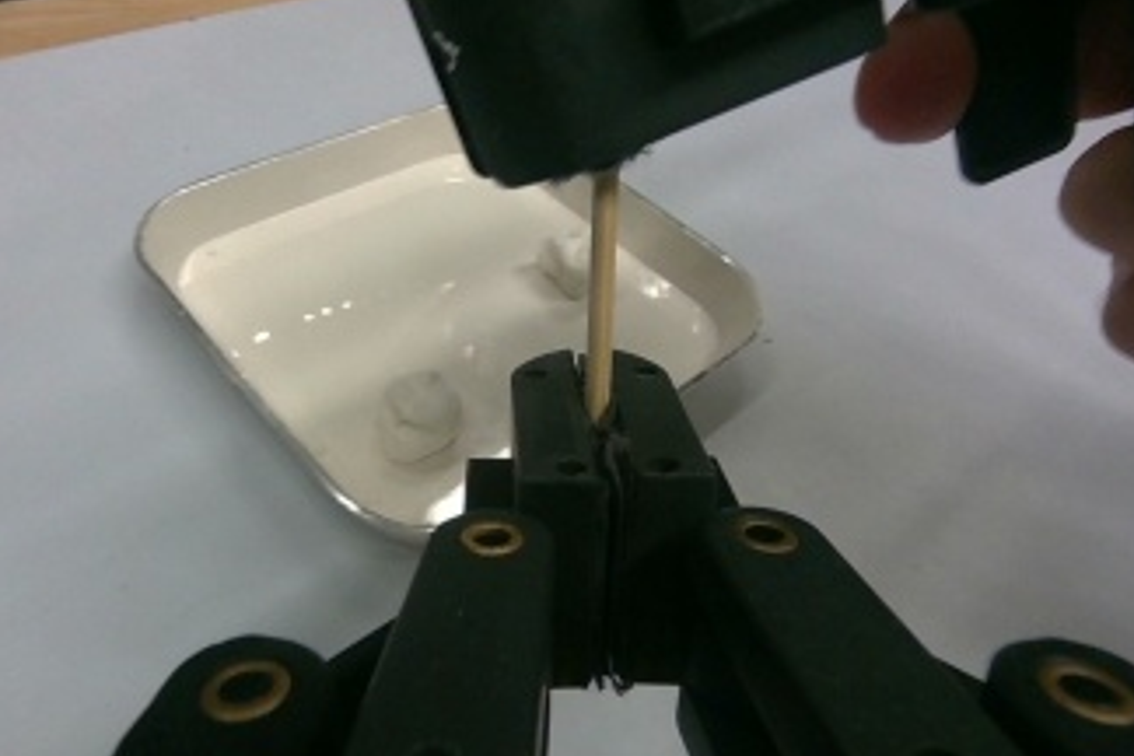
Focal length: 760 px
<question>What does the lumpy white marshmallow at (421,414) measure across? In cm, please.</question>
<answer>2.2 centimetres</answer>
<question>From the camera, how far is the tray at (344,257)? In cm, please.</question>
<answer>25.0 centimetres</answer>
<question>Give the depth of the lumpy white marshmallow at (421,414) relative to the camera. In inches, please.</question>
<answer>8.3 inches</answer>
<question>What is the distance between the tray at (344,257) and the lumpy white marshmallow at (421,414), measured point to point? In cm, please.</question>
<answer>7.1 centimetres</answer>
